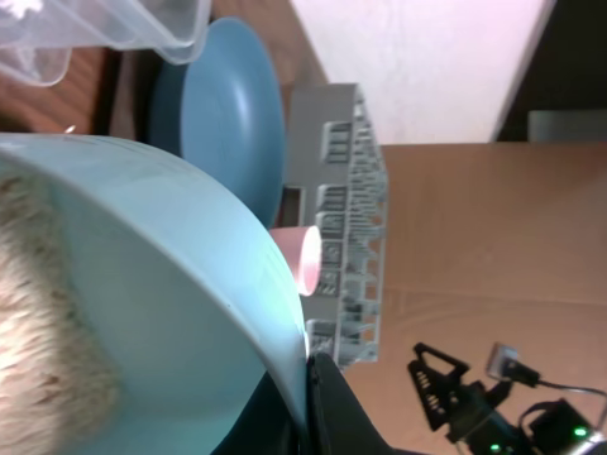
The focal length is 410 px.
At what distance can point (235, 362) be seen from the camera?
0.122 metres

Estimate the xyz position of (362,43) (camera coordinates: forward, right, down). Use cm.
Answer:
(73.2, 10.4, -32.8)

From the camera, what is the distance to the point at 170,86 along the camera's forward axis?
29.1cm

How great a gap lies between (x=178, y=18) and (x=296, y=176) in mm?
414

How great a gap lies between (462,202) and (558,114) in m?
0.325

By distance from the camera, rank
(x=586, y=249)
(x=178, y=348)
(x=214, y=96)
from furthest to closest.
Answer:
(x=586, y=249)
(x=214, y=96)
(x=178, y=348)

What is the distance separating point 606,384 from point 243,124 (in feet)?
3.379

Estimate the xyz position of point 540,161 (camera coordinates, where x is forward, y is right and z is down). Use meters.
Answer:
(1.072, 0.617, -0.173)

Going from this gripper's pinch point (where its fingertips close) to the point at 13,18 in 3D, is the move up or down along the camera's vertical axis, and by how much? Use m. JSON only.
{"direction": "up", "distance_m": 0.132}

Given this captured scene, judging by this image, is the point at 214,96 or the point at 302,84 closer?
the point at 214,96

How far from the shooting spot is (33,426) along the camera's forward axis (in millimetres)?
117

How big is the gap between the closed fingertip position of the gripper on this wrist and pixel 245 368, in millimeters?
32

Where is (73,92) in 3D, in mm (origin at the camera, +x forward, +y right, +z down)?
(251, -142, -83)

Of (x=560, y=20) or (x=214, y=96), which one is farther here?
(x=560, y=20)

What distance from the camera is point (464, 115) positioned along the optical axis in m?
1.000

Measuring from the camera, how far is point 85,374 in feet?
0.403

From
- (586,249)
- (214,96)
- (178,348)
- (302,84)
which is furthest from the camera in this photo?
(586,249)

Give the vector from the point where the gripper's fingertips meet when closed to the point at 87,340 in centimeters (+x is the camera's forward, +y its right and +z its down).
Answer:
(2.7, -6.3, 0.0)

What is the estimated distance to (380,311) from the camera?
1.128 metres

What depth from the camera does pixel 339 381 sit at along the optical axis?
0.076m

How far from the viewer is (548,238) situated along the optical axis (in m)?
1.034

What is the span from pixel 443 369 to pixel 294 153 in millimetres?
383

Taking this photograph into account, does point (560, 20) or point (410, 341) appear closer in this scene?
point (560, 20)

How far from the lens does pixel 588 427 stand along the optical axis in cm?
46.2

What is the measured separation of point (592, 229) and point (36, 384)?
1191 mm

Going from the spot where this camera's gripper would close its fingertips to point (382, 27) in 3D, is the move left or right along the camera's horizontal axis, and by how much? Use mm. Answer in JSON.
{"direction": "right", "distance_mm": 134}
